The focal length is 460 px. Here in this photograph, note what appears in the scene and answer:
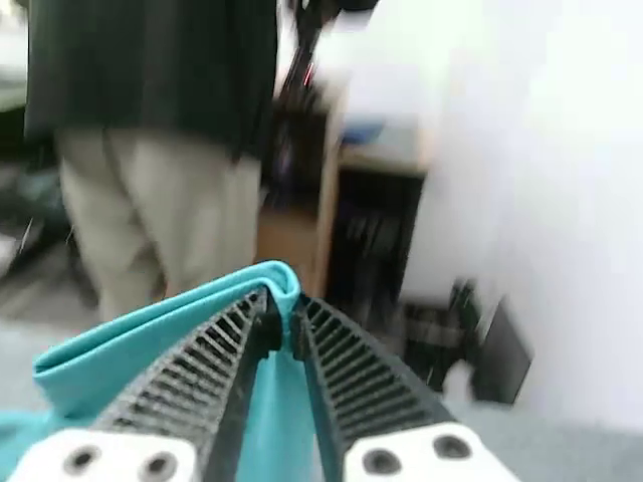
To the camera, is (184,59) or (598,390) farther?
(598,390)

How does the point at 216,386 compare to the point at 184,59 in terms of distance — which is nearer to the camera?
the point at 216,386

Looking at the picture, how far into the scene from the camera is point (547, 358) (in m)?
0.995

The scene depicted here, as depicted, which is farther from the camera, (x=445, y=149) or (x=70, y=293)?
(x=70, y=293)

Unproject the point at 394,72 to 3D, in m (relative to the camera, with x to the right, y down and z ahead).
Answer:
(0.227, -0.466, 1.318)

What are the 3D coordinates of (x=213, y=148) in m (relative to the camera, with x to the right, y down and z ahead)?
(-0.153, -0.129, 0.683)

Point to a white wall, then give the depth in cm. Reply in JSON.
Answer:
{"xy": [563, 201], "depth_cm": 97.8}

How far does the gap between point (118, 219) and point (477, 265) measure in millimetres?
1076

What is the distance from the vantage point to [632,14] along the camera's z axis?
2.588 feet

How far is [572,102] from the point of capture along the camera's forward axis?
960 mm

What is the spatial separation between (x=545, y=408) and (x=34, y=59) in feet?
3.704

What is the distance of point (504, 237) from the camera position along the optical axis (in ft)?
4.128

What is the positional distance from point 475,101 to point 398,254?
0.495 meters

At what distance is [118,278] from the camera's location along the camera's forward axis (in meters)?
0.829

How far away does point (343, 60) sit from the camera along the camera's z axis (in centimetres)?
133.1

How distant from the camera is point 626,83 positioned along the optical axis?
800 mm

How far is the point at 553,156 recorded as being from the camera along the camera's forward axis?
1029mm

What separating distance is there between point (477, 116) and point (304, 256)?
616 millimetres
